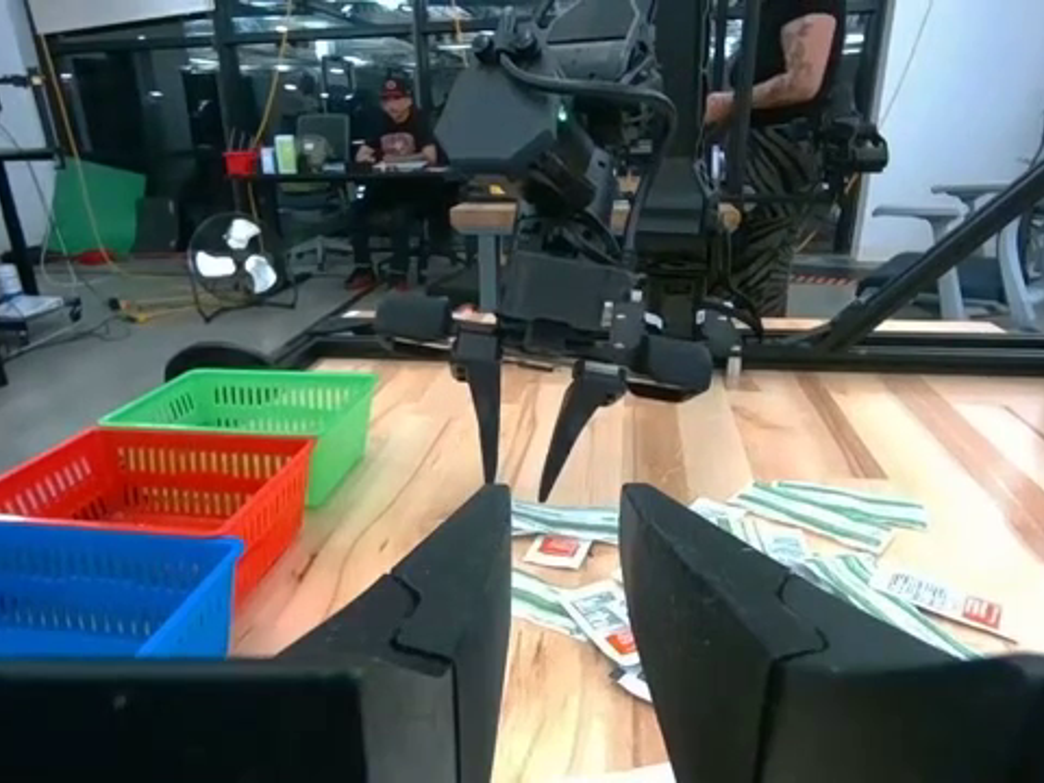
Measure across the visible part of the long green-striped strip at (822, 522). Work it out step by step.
Real span ≈ 8.7 cm
Edge pixels: (738, 494), (886, 544)
Span in pixels = sqrt((886 - 738)^2 + (544 - 494)^2) = 156 px
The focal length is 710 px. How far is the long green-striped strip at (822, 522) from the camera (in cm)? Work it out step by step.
Depth = focal length * real span / span in pixels = 710 * 8.7 / 156 = 39.6 cm
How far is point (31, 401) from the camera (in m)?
3.024
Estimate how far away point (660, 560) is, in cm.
8.6
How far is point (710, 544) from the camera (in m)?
0.083
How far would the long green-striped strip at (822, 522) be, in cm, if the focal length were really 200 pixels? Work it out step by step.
Depth = focal length * real span / span in pixels = 200 * 8.7 / 156 = 11.2 cm
